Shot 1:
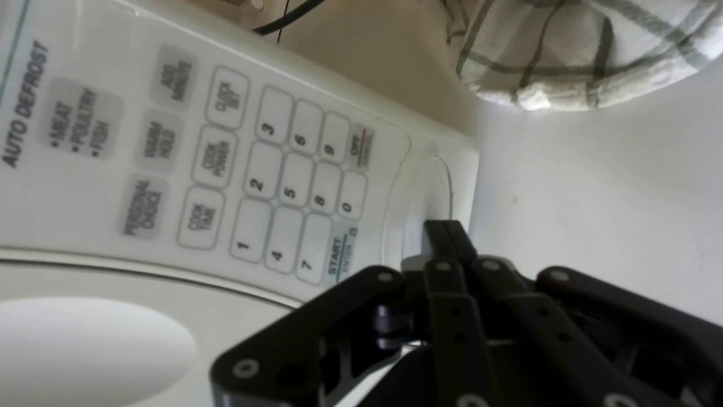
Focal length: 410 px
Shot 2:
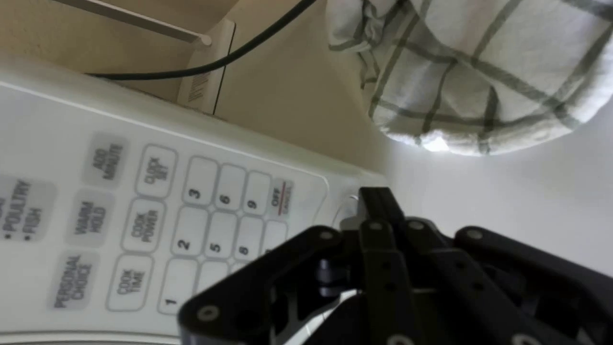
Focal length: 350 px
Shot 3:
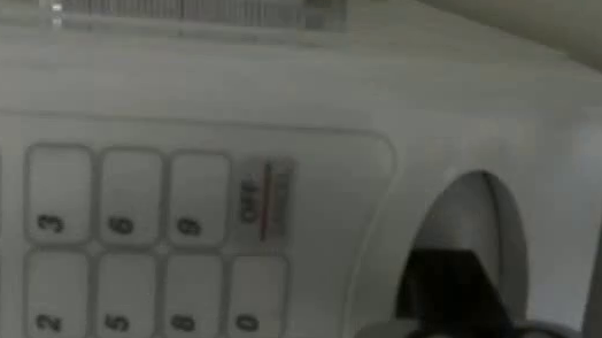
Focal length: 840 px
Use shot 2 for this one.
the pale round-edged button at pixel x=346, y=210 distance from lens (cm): 17.7
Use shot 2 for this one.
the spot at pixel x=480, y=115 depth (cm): 18.0
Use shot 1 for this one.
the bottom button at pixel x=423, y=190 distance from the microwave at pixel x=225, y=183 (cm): 8.6
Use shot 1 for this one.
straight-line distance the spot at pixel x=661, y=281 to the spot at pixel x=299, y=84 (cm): 14.8
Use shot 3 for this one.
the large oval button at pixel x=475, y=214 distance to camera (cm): 16.8
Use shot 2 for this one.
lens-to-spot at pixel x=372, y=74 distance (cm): 25.5
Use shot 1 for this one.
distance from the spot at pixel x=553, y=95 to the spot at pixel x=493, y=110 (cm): 4.1
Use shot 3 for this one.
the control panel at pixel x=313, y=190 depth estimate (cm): 16.0
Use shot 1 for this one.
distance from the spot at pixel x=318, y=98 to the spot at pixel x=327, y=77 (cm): 1.1
